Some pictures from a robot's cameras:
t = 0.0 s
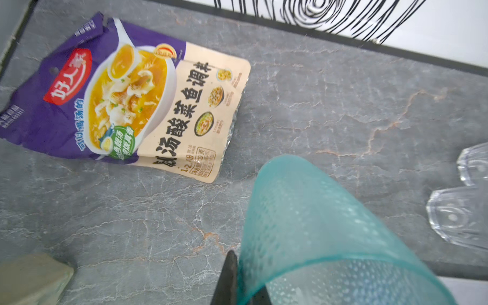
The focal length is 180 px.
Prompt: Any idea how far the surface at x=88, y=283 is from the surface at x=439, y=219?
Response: 42.3 centimeters.

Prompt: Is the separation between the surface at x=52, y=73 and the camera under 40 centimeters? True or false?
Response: True.

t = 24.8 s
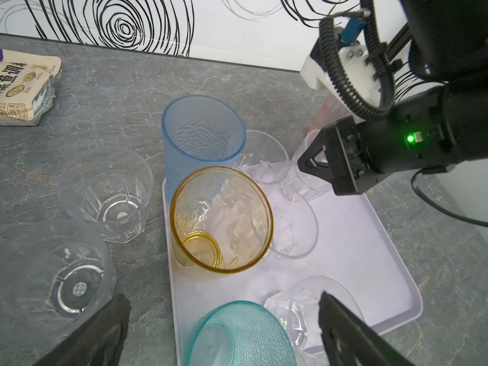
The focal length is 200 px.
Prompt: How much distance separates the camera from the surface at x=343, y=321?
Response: 7.9 centimeters.

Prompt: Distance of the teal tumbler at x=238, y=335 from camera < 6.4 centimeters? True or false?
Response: False.

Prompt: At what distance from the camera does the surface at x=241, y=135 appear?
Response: 21.3 centimeters.

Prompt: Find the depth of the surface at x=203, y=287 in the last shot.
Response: 25.5 centimeters.

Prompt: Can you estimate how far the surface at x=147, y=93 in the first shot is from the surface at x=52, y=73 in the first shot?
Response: 11.5 centimeters.

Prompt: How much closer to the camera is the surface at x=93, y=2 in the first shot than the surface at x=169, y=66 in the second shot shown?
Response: 19.8 centimeters.

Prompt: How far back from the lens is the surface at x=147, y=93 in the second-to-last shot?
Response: 20.4 centimeters.

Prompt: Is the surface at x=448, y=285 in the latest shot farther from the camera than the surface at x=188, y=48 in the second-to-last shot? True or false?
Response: True.

